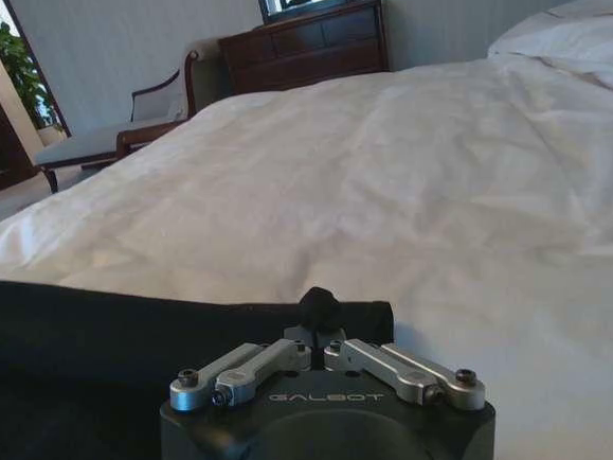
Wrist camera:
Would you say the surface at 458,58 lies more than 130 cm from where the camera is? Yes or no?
Yes.
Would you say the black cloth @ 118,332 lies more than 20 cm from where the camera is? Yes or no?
Yes.
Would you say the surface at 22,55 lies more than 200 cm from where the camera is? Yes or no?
Yes.
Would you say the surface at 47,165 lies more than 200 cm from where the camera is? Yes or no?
Yes.
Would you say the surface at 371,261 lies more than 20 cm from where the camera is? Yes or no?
Yes.
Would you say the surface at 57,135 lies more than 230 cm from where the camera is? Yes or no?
Yes.
